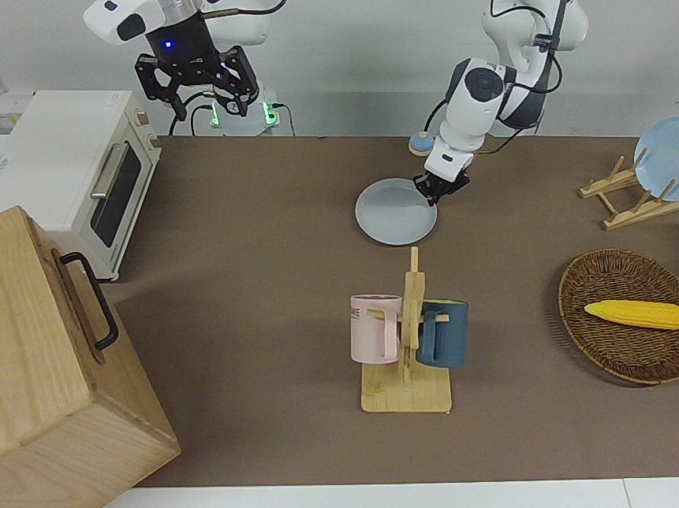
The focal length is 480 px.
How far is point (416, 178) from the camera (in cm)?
103.4
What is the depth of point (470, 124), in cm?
85.3
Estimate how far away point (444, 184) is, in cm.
104.8
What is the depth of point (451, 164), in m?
0.909
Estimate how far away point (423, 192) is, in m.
1.048
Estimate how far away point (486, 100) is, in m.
0.818
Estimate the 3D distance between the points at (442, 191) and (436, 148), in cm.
16.0
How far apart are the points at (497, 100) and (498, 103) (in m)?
0.009
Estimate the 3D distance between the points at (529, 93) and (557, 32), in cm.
11.5
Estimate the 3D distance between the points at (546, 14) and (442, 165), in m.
0.323
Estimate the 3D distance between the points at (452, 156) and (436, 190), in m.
0.145
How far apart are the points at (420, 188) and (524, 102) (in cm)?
27.1
